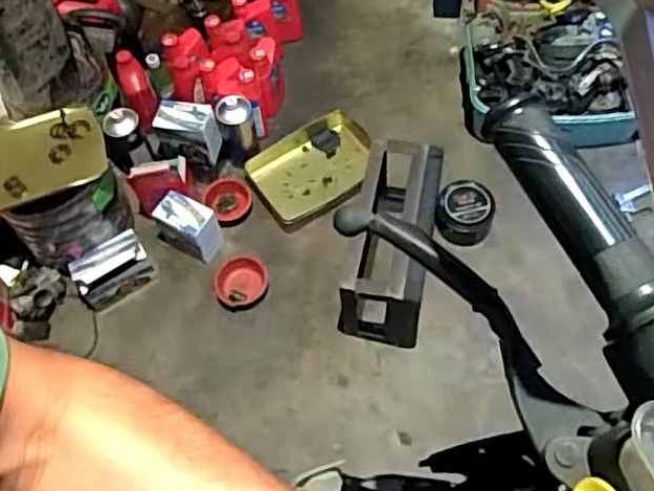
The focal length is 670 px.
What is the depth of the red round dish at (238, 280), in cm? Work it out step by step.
Opposite edges: (213, 283), (268, 283)
Actual size ≈ 12.4 cm
Size in pixels = 268 − 213 = 55 px
Distance from the camera = focal length × actual size ÷ size in pixels = 670 × 12.4 ÷ 55 = 151.1 cm
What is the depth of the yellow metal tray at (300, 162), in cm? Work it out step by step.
Opposite edges: (262, 203), (367, 134)
Actual size ≈ 31.0 cm
Size in pixels = √((367 − 262)² + (203 − 134)²) = 126 px
Distance from the camera = focal length × actual size ÷ size in pixels = 670 × 31.0 ÷ 126 = 164.8 cm
